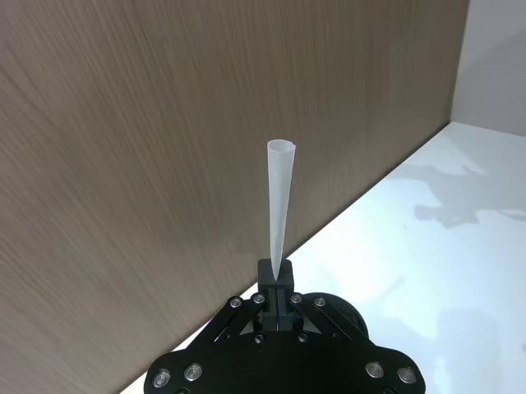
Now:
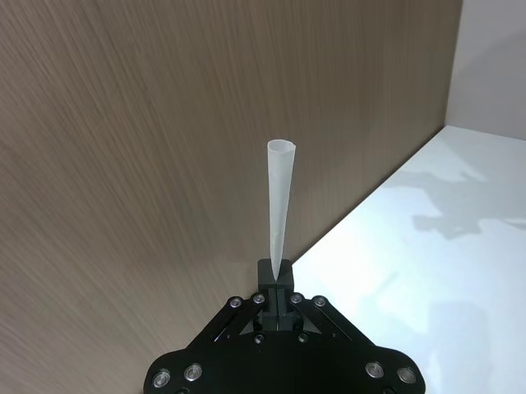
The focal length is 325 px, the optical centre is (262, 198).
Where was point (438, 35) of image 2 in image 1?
[443, 34]
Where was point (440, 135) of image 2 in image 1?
[445, 130]
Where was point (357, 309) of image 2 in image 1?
[358, 289]
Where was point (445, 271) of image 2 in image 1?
[442, 257]
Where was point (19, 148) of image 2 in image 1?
[65, 128]
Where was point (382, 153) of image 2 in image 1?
[387, 146]
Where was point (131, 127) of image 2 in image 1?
[158, 113]
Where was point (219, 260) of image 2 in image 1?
[231, 240]
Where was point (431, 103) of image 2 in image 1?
[436, 100]
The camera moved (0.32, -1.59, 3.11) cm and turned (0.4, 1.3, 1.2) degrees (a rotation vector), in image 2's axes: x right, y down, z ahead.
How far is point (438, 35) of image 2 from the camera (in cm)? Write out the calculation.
In image 1: (443, 34)
Lens distortion: small
Without the rotation = (443, 34) rotated by (-0.4, -1.3, -1.2) degrees = (429, 35)
Disparity in x = 429 - 438 = -9 px, too small to triangulate
Depth ~ 52.1 cm
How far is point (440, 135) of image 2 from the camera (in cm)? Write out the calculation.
In image 1: (445, 130)
Lens distortion: small
Without the rotation = (445, 130) rotated by (-0.4, -1.3, -1.2) degrees = (434, 129)
Disparity in x = 434 - 440 = -6 px, too small to triangulate
Depth ~ 65.9 cm
